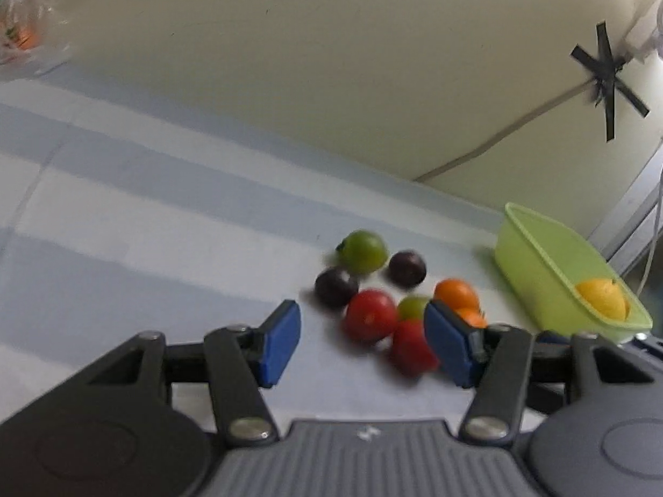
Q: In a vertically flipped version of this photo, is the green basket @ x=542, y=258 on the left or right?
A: right
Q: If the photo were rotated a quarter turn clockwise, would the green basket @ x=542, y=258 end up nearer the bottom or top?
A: bottom
